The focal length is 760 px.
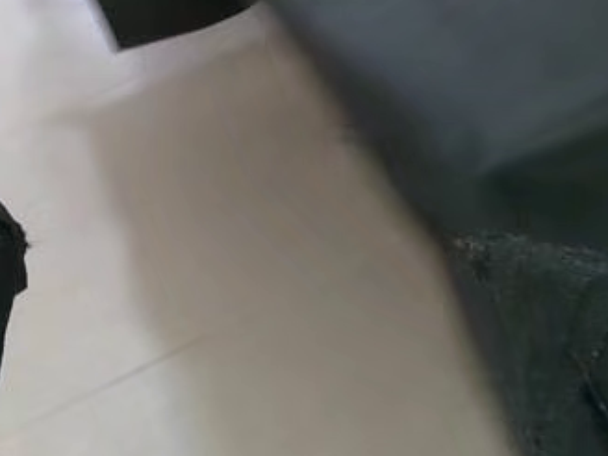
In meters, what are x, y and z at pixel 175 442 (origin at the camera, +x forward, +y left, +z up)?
(0.849, 0.142, -0.234)

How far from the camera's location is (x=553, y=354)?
8.8cm

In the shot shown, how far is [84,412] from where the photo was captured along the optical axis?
2.917ft

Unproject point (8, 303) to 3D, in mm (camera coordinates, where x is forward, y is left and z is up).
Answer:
(95, 38, -10)

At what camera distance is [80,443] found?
0.866m

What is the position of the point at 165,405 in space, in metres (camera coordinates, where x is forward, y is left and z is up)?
(0.876, 0.158, -0.201)

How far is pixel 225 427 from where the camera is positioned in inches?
33.45

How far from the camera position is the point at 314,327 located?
90.0 centimetres

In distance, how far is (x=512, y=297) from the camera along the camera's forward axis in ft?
0.317

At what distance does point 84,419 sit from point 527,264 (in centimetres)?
86.6

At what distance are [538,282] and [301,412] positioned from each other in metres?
0.778

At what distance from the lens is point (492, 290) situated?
101mm

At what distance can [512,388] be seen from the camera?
0.321 feet

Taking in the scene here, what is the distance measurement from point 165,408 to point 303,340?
0.573 feet

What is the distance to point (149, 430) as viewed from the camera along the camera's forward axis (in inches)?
33.90
